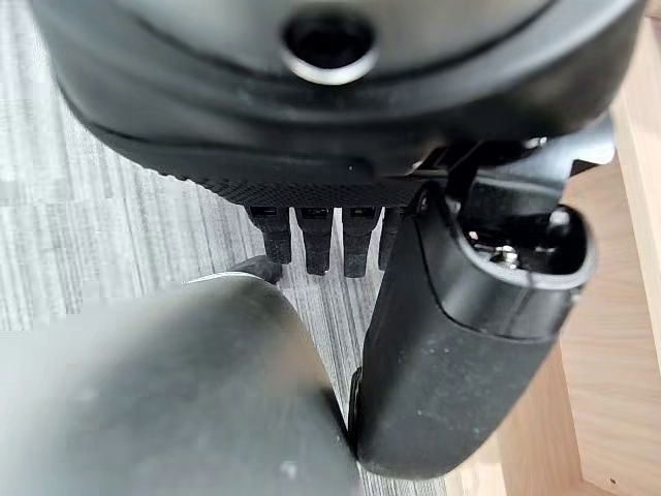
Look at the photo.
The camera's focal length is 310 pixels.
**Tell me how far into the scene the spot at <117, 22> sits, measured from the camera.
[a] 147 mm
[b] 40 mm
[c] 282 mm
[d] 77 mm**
[b] 40 mm

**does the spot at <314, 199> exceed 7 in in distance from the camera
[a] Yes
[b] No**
[b] No

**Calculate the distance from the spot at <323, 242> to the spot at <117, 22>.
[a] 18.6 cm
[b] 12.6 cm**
[b] 12.6 cm

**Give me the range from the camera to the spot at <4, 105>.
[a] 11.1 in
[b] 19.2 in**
[b] 19.2 in

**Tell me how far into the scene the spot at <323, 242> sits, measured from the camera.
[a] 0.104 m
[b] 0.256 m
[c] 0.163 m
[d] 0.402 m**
[c] 0.163 m

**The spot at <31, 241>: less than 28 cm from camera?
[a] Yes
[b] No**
[b] No

